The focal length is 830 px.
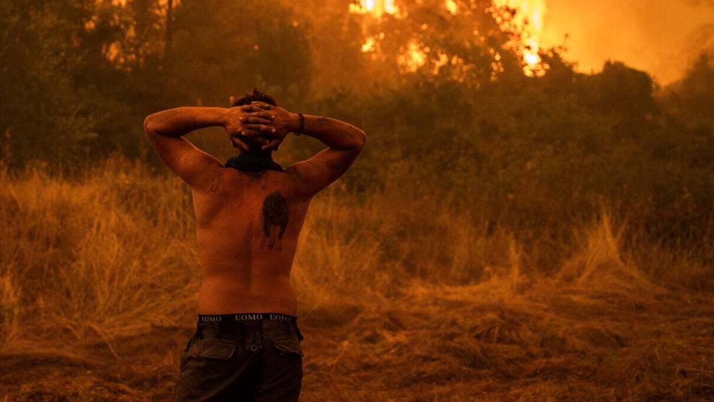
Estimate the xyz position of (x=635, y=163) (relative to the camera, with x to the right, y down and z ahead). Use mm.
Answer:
(4945, -675, 14952)

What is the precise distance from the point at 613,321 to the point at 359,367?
3000 mm

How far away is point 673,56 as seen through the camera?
1379 inches

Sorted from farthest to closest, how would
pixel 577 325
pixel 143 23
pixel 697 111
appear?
pixel 697 111 > pixel 143 23 > pixel 577 325

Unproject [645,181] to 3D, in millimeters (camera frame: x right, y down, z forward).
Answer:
(4505, -307, 13163)

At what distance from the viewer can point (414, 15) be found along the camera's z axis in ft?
88.4

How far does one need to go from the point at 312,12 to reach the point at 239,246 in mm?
23882

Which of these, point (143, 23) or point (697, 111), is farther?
point (697, 111)

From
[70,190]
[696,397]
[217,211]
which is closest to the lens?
[217,211]

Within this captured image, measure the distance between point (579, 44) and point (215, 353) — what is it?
143 feet

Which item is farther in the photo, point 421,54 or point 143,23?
point 421,54

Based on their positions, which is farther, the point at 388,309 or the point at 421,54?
the point at 421,54

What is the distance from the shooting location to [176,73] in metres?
18.5

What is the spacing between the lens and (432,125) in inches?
639

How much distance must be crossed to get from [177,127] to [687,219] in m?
9.96

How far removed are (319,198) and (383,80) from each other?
29.6 feet

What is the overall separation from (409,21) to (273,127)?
23.8 m

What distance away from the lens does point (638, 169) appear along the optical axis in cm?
1418

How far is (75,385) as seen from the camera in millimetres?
6370

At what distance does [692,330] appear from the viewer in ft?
27.2

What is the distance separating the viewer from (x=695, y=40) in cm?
3313

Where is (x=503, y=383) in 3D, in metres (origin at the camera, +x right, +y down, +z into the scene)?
(1.22, 1.52, 7.04)

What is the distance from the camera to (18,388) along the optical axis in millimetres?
6387
